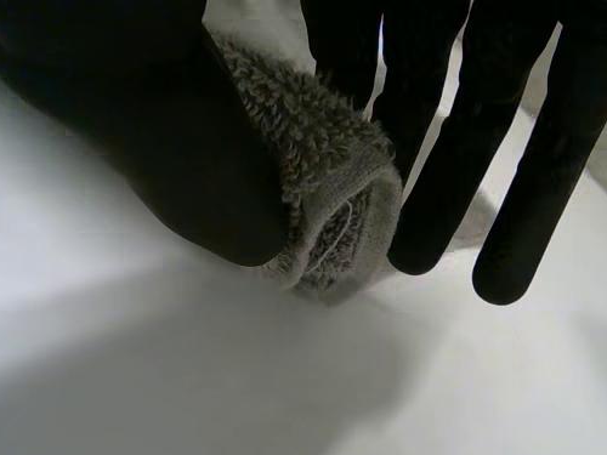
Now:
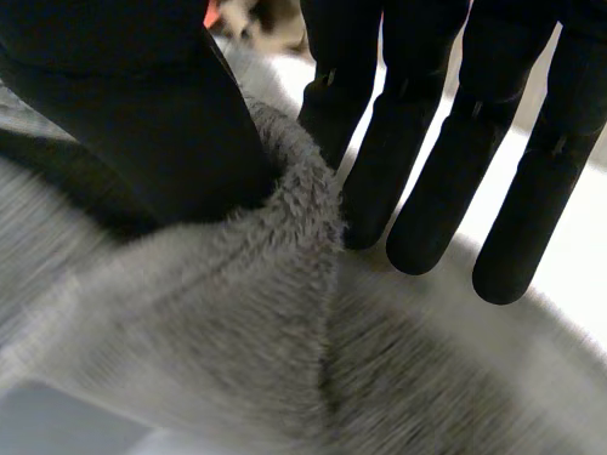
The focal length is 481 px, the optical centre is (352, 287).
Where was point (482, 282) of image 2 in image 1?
on the gripper
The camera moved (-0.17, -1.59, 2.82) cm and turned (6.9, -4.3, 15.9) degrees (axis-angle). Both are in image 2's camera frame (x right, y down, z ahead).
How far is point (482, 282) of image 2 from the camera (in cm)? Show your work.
In image 1: it moves with the camera, so can't triangulate
Depth ≈ 12.7 cm
